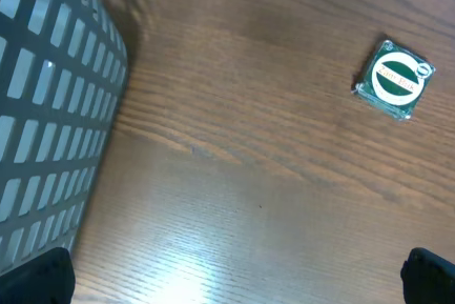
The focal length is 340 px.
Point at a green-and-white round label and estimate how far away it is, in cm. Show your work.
Position in the image: (398, 73)
Endpoints: (373, 66), (421, 90)
Size in the image = √((421 − 373)² + (90 − 66)²) = 54 px
Physical size ≈ 5.6 cm
Distance from the camera = focal length × physical size / size in the image = 340 × 5.6 / 54 = 35.3 cm
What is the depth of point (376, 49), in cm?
38.4
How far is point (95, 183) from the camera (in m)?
0.383
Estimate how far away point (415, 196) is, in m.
0.376
